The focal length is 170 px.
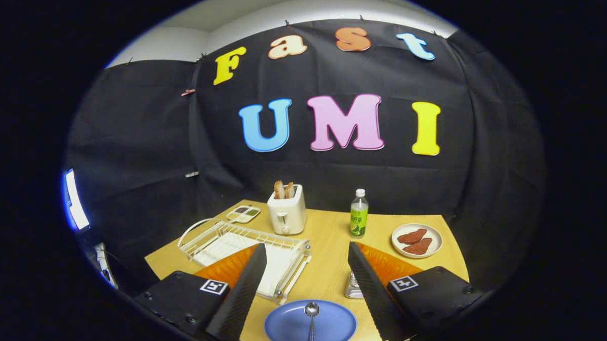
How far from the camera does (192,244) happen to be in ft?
1.482

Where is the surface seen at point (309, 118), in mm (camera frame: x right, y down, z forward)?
(27, -279, 750)

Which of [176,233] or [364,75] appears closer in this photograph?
[364,75]

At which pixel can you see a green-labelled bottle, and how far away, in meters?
(358, 213), 0.514 meters

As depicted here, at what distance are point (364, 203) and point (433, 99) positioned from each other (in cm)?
69.7

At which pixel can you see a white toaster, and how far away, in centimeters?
[287,211], 57.5 centimeters

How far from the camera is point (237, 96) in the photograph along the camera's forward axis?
2.726ft

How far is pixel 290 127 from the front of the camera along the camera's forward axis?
0.786 metres

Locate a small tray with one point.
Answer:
(243, 213)

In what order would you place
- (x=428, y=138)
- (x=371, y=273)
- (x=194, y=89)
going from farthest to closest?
(x=194, y=89), (x=428, y=138), (x=371, y=273)

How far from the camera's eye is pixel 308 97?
2.378 ft

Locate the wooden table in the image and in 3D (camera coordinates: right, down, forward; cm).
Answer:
(329,249), at (8.8, 31.1, 50.8)

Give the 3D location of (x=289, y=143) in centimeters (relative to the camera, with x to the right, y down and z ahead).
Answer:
(-7.1, -15.2, 81.1)

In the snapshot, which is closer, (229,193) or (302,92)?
(302,92)

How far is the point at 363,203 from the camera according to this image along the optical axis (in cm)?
51.5

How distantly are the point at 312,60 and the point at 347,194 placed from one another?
813 millimetres

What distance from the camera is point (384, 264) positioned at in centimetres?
8.7

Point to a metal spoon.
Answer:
(311, 320)

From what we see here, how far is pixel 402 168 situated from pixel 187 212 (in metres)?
1.333

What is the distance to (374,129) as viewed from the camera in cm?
68.2

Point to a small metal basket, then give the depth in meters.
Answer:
(353, 287), 0.275 meters

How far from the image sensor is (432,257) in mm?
343

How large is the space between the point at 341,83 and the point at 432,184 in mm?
729
